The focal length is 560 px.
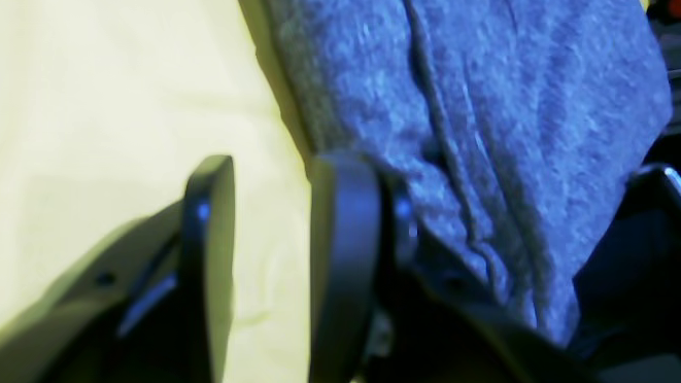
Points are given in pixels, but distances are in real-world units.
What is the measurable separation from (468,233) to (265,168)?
0.084 metres

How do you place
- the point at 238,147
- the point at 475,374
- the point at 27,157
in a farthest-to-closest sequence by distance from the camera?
the point at 238,147
the point at 27,157
the point at 475,374

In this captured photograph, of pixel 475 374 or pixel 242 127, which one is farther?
pixel 242 127

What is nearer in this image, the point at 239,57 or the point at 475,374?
the point at 475,374

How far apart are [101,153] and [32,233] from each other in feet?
0.081

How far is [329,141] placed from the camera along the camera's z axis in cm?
17.8

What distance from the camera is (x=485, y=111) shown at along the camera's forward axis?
20.8 centimetres

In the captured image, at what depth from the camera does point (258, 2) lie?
0.173 metres

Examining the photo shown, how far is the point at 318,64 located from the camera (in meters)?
0.168

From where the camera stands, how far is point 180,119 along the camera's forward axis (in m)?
0.147

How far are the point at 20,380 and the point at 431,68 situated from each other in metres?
0.155

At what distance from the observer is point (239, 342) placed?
15.3 cm

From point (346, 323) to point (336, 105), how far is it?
0.094 meters

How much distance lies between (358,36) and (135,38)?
2.52 inches

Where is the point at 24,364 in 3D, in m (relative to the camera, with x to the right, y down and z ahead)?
(-0.038, 0.021, 0.063)

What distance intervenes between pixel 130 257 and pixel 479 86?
6.03 inches

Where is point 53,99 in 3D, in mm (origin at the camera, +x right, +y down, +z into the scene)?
(-64, -20, 122)

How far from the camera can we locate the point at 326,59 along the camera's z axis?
168mm

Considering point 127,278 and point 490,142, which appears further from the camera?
point 490,142

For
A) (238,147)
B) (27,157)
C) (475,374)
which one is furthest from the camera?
(238,147)

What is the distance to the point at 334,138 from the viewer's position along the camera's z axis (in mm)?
177

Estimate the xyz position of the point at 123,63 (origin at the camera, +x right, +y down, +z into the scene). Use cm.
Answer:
(-5.4, -3.1, 13.6)

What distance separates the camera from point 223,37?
0.161 metres
